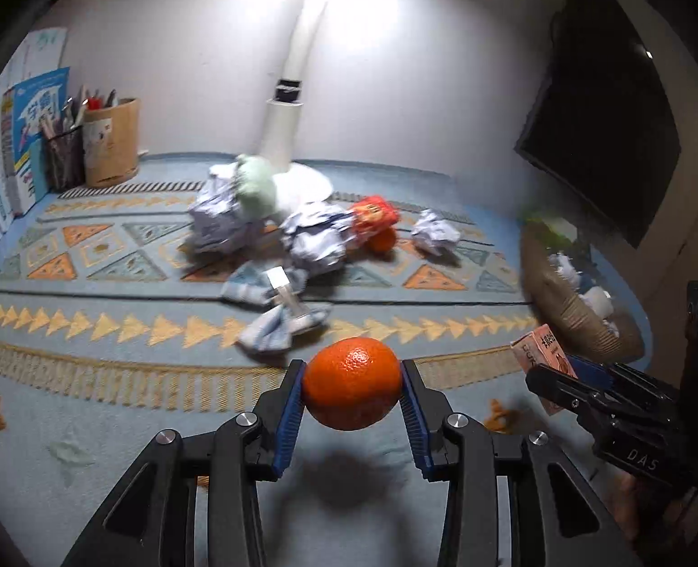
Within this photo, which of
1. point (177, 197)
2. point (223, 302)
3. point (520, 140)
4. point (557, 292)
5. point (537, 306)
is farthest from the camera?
point (520, 140)

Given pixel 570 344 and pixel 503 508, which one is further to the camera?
pixel 570 344

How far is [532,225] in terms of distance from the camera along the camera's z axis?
345 millimetres

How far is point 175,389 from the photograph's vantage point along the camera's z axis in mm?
134

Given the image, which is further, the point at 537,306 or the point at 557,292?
the point at 537,306

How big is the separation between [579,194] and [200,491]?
2.456 feet

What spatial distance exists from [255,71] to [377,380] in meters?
0.427

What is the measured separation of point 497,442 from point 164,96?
514 millimetres

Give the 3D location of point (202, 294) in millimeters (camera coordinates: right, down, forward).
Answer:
(-112, 8, 192)

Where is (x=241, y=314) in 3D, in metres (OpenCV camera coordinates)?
(-0.078, 0.022, 0.190)

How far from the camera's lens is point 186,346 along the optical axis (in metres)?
0.157

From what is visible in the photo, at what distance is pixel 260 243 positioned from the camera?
0.255 metres

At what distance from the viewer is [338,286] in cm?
24.0

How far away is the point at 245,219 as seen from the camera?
0.201m

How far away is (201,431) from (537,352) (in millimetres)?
203

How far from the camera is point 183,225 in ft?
0.810

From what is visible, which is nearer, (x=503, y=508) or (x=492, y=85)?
(x=503, y=508)

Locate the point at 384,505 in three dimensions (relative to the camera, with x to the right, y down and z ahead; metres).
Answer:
(0.020, 0.122, 0.116)

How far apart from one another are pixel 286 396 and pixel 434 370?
14.2cm

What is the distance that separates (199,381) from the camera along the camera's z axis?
143mm

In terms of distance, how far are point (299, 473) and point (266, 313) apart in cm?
10.7

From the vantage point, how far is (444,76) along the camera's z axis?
35.2cm

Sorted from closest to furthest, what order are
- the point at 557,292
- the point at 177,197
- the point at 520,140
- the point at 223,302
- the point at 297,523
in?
the point at 297,523, the point at 223,302, the point at 557,292, the point at 177,197, the point at 520,140
